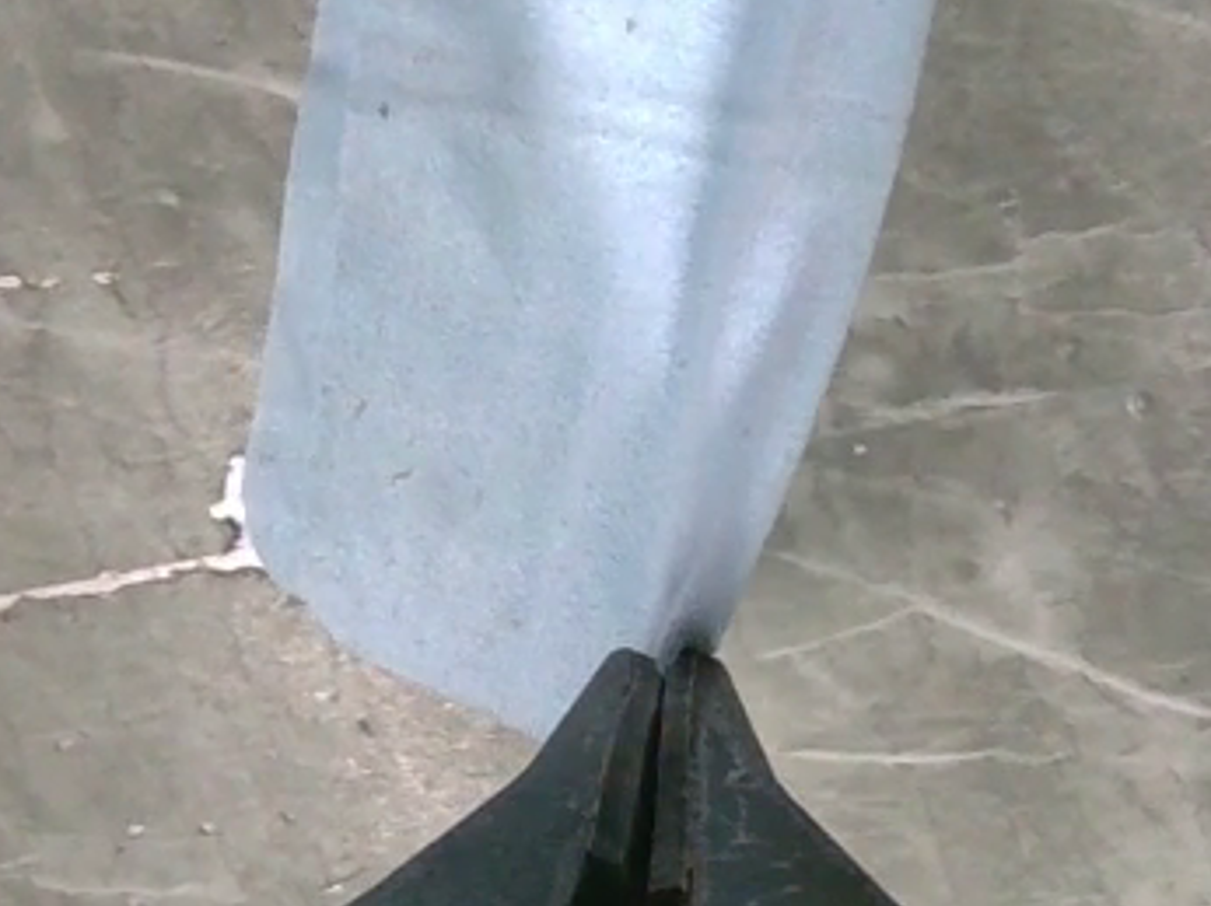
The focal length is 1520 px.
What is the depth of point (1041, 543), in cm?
16.6
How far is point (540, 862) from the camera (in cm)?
9.1
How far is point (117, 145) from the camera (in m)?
0.158
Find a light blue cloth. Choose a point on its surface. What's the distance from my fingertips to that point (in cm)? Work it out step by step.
Where the fingertips would meet: at (669, 680), depth ~ 14.9 cm
Light blue cloth: at (617, 180), depth ~ 15.2 cm
Forward = object depth - fingertip depth = 15.2 - 14.9 = 0.3 cm
Right of the fingertips ~ -0.5 cm
Down from the fingertips ~ -5.0 cm
Total distance = sqrt(forward**2 + right**2 + down**2) = sqrt(0.3**2 + (-0.5)**2 + (-5.0)**2) = 5.0 cm
